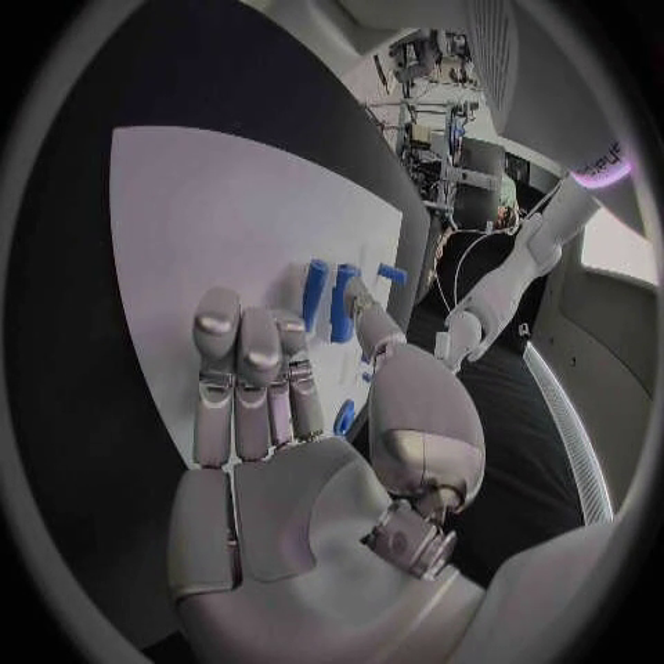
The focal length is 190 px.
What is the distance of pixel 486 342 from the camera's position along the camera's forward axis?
342mm

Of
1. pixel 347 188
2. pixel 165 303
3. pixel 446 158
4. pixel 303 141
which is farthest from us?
pixel 446 158

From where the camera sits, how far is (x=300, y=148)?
4.27 inches

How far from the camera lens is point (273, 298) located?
0.435 feet

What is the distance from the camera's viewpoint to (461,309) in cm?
37.7

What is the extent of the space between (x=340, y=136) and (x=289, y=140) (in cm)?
6.3

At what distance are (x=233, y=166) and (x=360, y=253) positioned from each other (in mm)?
164

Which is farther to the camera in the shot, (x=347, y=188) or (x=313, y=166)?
(x=347, y=188)

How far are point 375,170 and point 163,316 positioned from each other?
0.244m

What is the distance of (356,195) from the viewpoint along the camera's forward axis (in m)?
0.175

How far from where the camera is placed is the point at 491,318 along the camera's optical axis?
0.322 meters

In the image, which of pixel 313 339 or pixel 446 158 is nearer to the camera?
pixel 313 339

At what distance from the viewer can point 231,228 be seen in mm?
92

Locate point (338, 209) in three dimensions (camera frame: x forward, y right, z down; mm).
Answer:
(160, 10, -92)

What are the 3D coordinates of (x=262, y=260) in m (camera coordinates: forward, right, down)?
(0.116, -0.044, -0.038)

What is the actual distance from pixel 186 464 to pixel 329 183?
0.218m

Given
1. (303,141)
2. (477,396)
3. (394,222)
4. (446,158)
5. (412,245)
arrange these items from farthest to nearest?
(477,396)
(446,158)
(412,245)
(394,222)
(303,141)

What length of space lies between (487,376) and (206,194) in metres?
2.380

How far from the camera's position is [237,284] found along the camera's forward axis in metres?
0.106

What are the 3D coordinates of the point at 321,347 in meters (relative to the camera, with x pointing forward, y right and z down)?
(0.205, -0.007, 0.015)

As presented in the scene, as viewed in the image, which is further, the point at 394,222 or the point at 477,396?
the point at 477,396

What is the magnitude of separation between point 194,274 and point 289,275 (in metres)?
0.071

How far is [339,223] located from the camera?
167 millimetres
